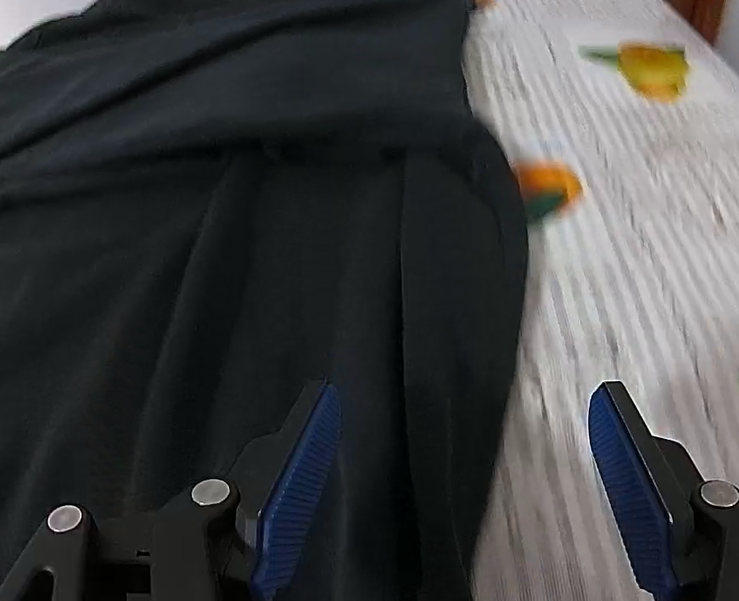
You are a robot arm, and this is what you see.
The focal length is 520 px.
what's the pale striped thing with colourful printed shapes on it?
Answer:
it's a striped cloth, maybe a bed sheet or table cover.
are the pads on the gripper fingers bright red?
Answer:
no, the pads on the gripper fingers are blue.
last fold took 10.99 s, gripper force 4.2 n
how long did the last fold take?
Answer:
the last fold took 10.99 s.
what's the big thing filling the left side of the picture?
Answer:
a dark piece of fabric
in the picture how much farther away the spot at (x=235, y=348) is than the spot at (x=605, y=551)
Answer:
Around 2.2 in, I think.
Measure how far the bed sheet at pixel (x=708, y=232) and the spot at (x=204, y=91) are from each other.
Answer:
Roughly 10.5 in in a straight line.
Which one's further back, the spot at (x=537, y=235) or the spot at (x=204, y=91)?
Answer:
The farther one is the spot at (x=204, y=91).
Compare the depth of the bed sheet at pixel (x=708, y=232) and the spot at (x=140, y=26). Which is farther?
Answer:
That would be the spot at (x=140, y=26).
